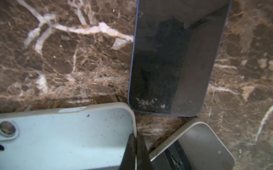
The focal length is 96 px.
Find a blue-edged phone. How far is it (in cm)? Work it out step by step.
Pixel: (174, 59)
Edges: (132, 51), (215, 59)
Apparent span = √((215 − 132)² + (59 − 51)²) = 83 px
True span ≈ 7.0 cm
Depth = focal length × true span / apparent span = 96 × 7.0 / 83 = 8.1 cm
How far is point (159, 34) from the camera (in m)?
0.075
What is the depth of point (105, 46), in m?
0.081
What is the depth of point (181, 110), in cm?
8.8
